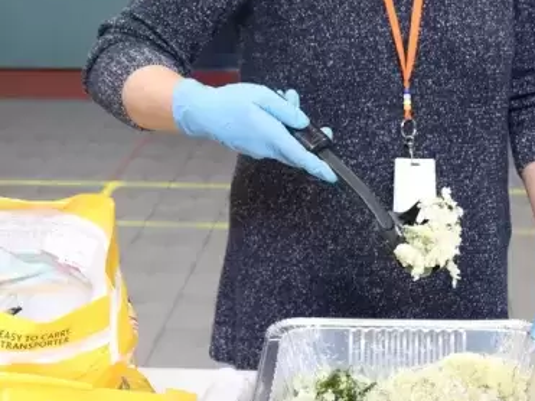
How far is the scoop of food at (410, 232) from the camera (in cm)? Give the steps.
Endpoints: (308, 126), (430, 275)
Physical size: about 27.1 cm
Apparent size = sqrt((430 - 308)^2 + (275 - 126)^2) = 193 px
Focal length: about 960 px
Depth = focal length * physical size / apparent size = 960 * 27.1 / 193 = 134.8 cm
